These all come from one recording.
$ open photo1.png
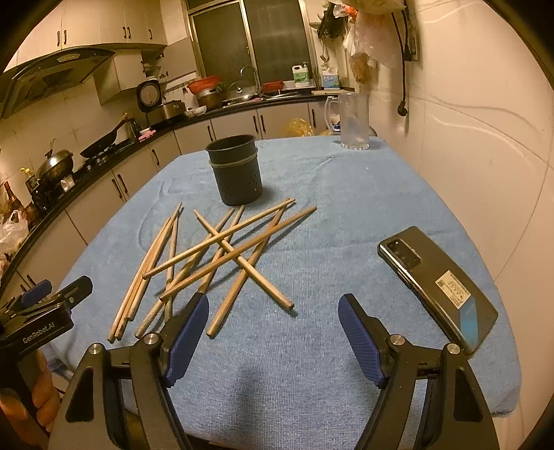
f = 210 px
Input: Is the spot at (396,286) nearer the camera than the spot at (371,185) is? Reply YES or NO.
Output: YES
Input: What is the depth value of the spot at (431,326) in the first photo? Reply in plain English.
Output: The distance between the lens and the spot at (431,326) in the first photo is 5.6 inches.
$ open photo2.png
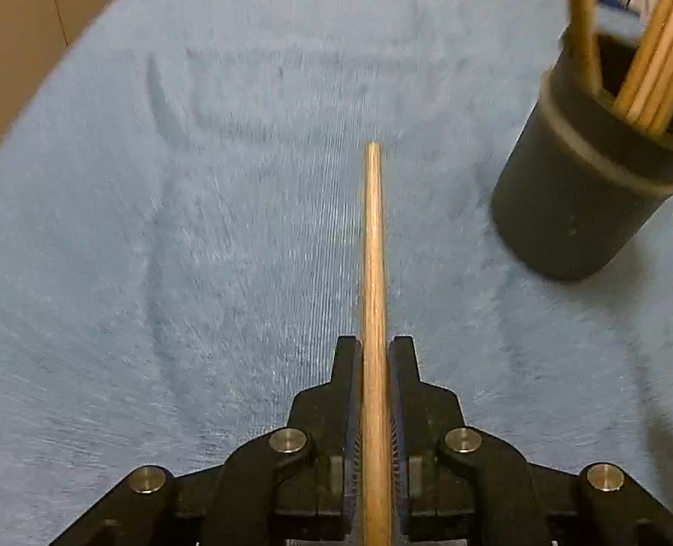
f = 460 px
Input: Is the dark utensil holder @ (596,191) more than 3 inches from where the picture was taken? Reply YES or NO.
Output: YES
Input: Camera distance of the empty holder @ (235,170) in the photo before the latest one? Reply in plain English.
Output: The camera is separated from the empty holder @ (235,170) in the photo before the latest one by 12.0 inches.
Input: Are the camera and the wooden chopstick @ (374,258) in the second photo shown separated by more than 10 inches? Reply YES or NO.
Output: NO
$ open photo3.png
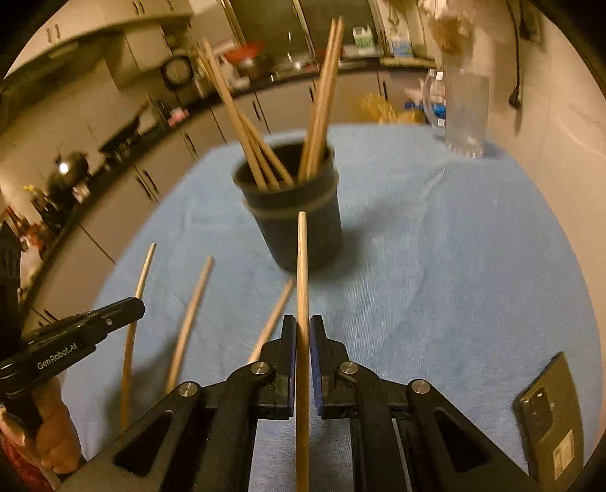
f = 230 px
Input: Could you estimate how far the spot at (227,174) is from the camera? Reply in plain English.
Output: Looking through the camera, the spot at (227,174) is about 16.2 inches away.
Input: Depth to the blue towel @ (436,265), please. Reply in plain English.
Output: The camera is separated from the blue towel @ (436,265) by 7.4 inches.
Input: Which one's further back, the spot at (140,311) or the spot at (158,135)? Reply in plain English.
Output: As for the spot at (140,311) and the spot at (158,135), the farther away is the spot at (158,135).
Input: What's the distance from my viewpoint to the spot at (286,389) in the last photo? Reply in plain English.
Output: The camera sees the spot at (286,389) in the last photo at a depth of 2.7 inches.
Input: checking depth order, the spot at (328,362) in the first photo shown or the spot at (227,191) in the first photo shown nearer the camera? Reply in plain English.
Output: Between the spot at (227,191) in the first photo shown and the spot at (328,362) in the first photo shown, the nearer to the camera turns out to be the spot at (328,362) in the first photo shown.
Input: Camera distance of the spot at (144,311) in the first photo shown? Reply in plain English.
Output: The spot at (144,311) in the first photo shown has a depth from the camera of 8.0 inches.
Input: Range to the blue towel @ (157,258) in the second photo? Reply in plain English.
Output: The camera depth at the blue towel @ (157,258) in the second photo is 8.0 inches.
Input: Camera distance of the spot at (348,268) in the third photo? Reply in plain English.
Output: The camera sees the spot at (348,268) in the third photo at a depth of 8.4 inches.
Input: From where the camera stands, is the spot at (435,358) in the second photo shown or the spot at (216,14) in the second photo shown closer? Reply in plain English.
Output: Between the spot at (435,358) in the second photo shown and the spot at (216,14) in the second photo shown, the one closer to the camera is the spot at (435,358) in the second photo shown.
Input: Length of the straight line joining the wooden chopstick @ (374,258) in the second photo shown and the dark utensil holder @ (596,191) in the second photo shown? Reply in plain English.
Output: A string stretched from the wooden chopstick @ (374,258) in the second photo shown to the dark utensil holder @ (596,191) in the second photo shown would measure 3.8 inches.
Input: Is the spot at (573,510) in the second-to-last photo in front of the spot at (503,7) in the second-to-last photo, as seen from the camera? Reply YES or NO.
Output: YES
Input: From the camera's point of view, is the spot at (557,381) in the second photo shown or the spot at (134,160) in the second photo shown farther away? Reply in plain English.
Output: Comparing how far the spot at (134,160) in the second photo shown and the spot at (557,381) in the second photo shown are from the camera, the farther is the spot at (134,160) in the second photo shown.
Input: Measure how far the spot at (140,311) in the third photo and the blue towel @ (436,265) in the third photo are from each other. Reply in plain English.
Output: The distance of the spot at (140,311) in the third photo from the blue towel @ (436,265) in the third photo is about 10.4 inches.
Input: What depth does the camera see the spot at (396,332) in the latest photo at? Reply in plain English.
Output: The camera sees the spot at (396,332) in the latest photo at a depth of 6.4 inches.
